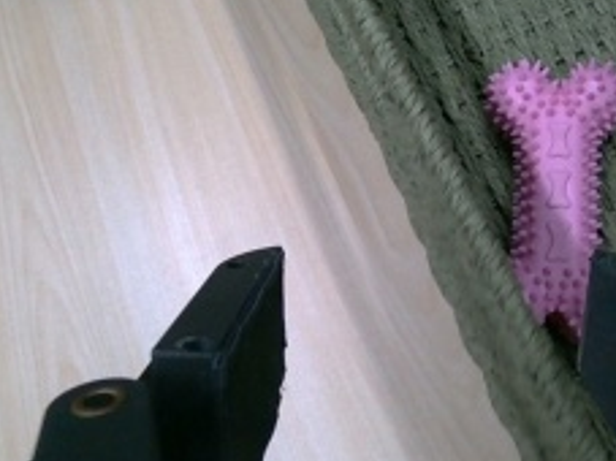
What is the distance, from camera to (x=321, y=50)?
29.8cm

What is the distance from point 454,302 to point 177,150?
0.512ft

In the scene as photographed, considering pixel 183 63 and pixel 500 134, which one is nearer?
pixel 500 134

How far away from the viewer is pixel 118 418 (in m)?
0.067

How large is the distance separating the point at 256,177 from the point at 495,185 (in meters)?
0.111

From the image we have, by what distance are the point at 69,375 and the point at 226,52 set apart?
174 millimetres

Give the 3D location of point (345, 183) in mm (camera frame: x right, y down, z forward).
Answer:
(18, -22, 273)

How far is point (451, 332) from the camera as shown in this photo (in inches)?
9.50

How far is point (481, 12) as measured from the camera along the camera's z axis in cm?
27.6

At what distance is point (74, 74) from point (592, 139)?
0.264m

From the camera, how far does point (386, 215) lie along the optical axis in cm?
26.3

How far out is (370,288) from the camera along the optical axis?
256 millimetres

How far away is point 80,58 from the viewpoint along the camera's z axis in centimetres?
33.5

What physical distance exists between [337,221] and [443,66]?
8.8 cm

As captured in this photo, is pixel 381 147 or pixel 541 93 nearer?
pixel 541 93

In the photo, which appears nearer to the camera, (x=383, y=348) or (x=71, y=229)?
(x=383, y=348)

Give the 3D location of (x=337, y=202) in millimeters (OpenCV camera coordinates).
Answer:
(15, -13, 272)

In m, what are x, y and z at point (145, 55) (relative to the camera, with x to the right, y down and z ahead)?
(-0.084, -0.092, 0.325)

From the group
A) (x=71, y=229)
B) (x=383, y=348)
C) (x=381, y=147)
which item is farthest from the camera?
(x=71, y=229)

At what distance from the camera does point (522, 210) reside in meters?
0.219

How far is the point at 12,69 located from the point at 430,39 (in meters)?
0.229

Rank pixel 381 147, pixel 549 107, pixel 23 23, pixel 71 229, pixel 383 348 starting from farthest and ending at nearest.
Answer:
pixel 23 23, pixel 71 229, pixel 381 147, pixel 383 348, pixel 549 107

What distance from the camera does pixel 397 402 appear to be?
239 millimetres
